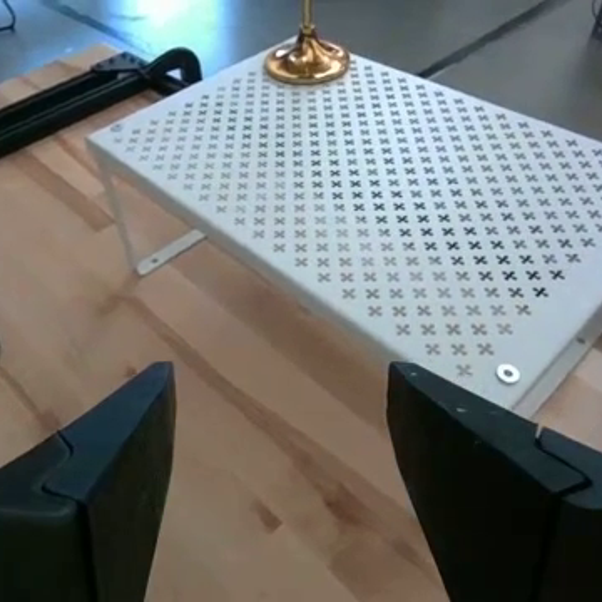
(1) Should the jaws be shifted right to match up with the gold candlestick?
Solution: yes
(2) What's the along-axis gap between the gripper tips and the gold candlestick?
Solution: about 35 centimeters
